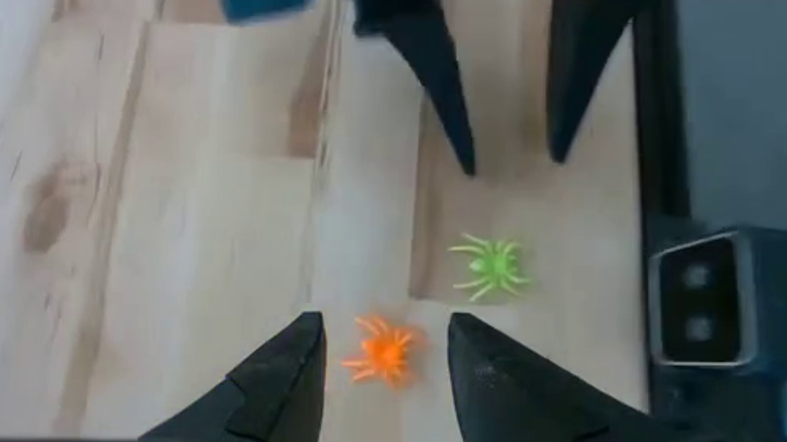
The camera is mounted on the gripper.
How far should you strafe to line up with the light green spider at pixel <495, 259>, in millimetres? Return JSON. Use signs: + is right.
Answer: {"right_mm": 51}
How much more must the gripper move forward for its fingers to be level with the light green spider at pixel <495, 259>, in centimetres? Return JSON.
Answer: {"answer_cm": 10.2}
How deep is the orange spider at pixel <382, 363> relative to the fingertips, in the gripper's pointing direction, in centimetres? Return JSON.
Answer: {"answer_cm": 8.0}
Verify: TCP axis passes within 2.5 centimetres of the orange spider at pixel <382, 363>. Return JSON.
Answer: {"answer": false}
